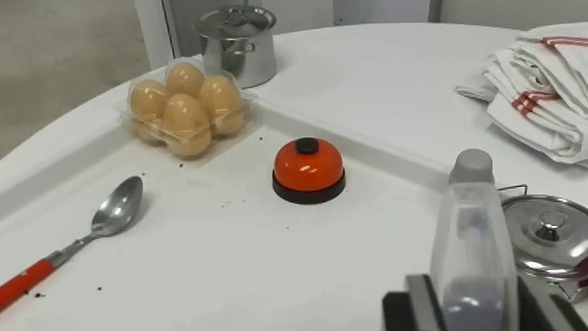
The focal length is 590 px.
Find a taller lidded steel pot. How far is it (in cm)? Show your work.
Pixel: (246, 56)
Opposite edges: (203, 46), (274, 46)
Span in pixels = 274 − 203 = 71 px
Physical span ≈ 8.2 cm
Depth = focal length × physical span / span in pixels = 590 × 8.2 / 71 = 68.1 cm
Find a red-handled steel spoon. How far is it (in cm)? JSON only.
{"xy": [58, 258], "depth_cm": 48.6}
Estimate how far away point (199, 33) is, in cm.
68.4
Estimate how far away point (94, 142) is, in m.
0.580
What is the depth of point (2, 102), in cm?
228.7
